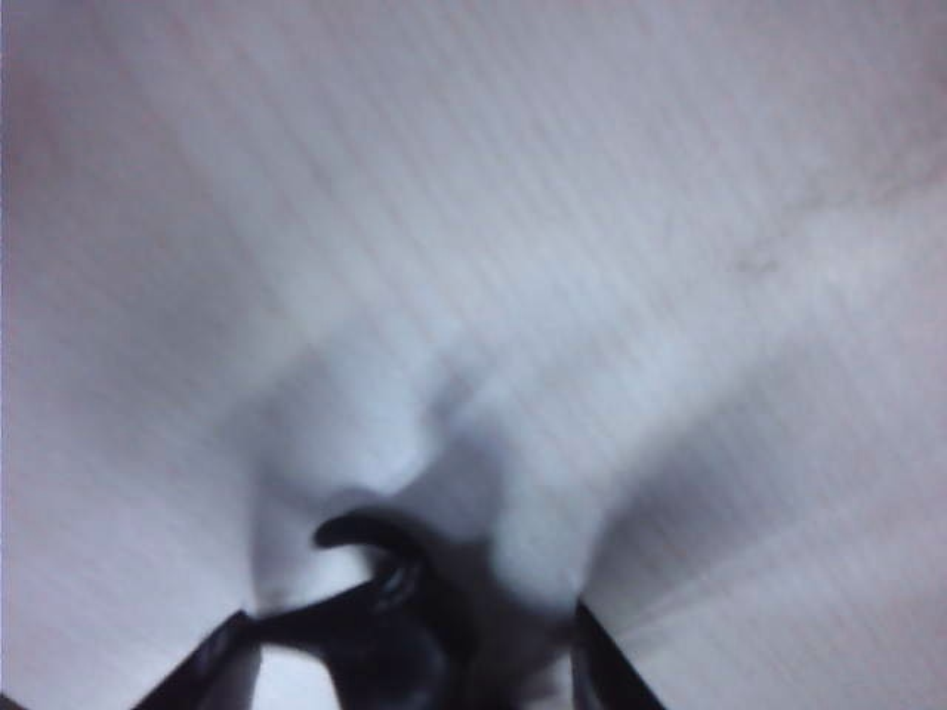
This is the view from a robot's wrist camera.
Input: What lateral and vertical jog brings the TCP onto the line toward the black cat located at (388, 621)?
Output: Left 0.4 centimetres / down 0.1 centimetres
